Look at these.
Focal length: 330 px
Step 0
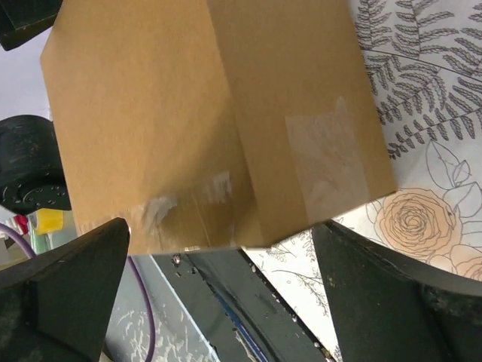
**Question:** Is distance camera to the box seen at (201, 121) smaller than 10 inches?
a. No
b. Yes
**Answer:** b

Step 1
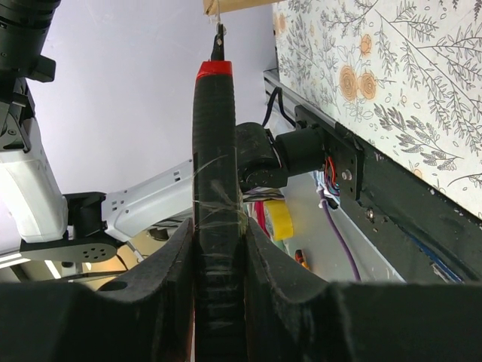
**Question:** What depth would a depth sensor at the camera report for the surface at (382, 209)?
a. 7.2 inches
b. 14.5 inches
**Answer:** b

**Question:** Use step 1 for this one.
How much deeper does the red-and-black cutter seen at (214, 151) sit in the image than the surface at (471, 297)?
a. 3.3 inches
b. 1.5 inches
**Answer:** a

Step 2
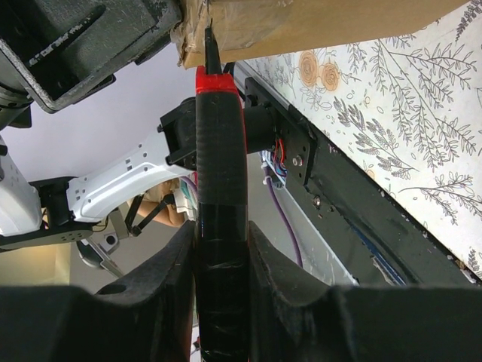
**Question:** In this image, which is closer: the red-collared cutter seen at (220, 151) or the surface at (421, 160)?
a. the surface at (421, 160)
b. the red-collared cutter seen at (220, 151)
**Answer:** b

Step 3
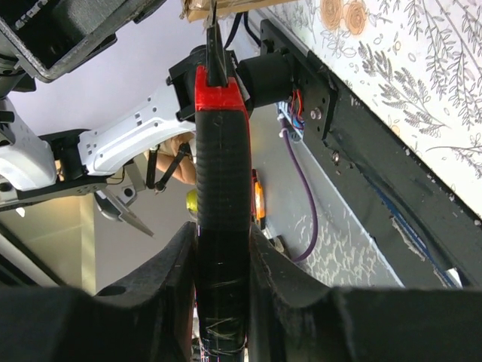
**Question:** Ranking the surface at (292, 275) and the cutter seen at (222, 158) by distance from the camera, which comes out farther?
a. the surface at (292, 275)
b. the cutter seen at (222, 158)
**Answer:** b

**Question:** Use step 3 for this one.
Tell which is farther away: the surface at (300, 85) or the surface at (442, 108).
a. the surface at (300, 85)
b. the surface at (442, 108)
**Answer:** a

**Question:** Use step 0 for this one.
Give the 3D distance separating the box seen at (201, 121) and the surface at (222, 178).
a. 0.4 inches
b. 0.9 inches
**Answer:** b

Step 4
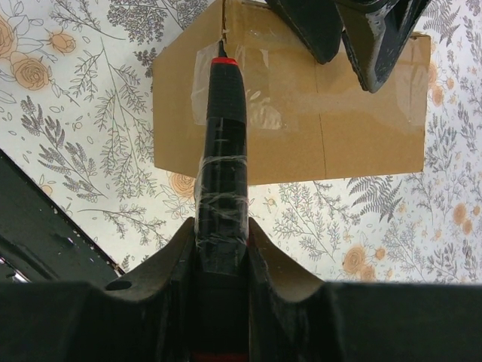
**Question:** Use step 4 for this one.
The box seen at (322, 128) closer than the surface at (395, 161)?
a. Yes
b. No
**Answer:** a

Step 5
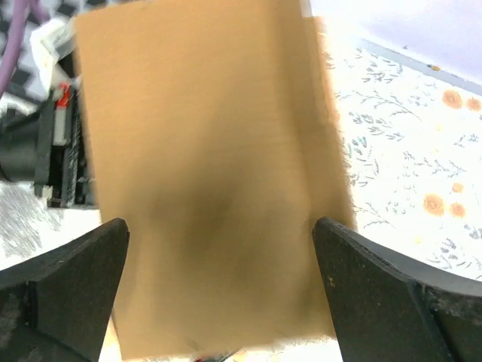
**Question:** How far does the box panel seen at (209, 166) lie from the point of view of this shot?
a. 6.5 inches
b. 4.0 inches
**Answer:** a

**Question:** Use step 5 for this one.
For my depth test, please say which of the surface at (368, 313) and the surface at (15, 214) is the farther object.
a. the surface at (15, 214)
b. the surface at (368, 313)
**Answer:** a

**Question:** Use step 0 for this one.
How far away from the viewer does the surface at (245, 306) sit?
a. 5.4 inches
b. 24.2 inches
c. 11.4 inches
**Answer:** c

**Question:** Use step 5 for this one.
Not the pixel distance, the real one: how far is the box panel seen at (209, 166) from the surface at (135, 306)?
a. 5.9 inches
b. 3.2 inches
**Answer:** b

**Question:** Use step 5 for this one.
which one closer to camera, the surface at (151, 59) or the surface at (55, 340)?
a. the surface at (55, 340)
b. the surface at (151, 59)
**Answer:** a

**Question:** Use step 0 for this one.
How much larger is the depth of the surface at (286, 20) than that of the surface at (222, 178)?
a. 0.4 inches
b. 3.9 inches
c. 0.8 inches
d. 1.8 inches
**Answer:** c

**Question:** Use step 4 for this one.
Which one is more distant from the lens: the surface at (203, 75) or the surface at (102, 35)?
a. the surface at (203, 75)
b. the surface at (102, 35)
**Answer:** b

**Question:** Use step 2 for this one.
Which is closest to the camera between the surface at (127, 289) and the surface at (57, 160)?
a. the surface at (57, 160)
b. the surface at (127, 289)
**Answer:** b

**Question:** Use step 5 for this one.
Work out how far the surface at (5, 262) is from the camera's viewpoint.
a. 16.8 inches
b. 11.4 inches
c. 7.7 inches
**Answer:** a

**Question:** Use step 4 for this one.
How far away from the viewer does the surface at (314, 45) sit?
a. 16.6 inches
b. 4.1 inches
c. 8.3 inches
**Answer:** c

